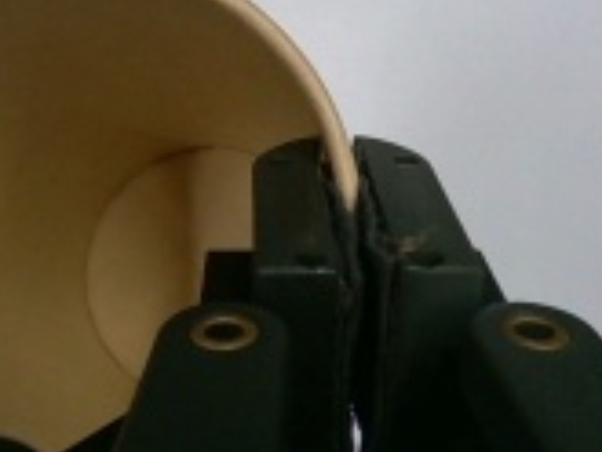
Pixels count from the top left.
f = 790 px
Prompt: Next: the point at (x=12, y=402) or the point at (x=417, y=395), which is closer to the camera? Tell me briefly.
Response: It looks like the point at (x=417, y=395) is nearer.

Prompt: Next: the point at (x=355, y=45) or the point at (x=425, y=242), which is closer to the camera? Tell me briefly.
Response: It looks like the point at (x=425, y=242) is nearer.

Prompt: Next: the point at (x=538, y=52) or the point at (x=483, y=450), which is closer to the camera? Tell me briefly.
Response: It looks like the point at (x=483, y=450) is nearer.

Prompt: How far away does the point at (x=472, y=52) sit from the point where this was shot? No need to be exact. Tell me briefly.
Response: Close to 330 mm.

